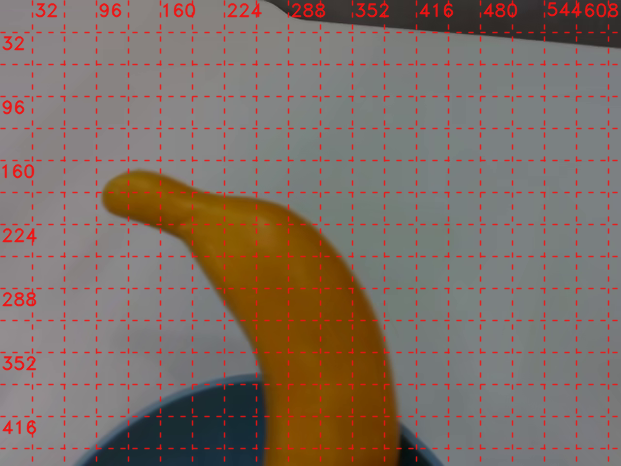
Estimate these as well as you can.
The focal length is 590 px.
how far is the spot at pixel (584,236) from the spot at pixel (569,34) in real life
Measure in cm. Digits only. 21.6
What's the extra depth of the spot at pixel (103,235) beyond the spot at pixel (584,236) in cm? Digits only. 6.9
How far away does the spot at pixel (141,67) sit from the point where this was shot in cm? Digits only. 51.8
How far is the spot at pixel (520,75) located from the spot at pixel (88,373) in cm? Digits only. 33.3
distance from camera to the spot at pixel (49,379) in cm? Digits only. 31.0
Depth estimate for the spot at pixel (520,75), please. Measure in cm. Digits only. 41.1
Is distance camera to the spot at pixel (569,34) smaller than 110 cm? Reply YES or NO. YES
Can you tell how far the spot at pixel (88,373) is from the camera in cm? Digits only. 30.8
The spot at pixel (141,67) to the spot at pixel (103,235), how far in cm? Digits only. 20.2
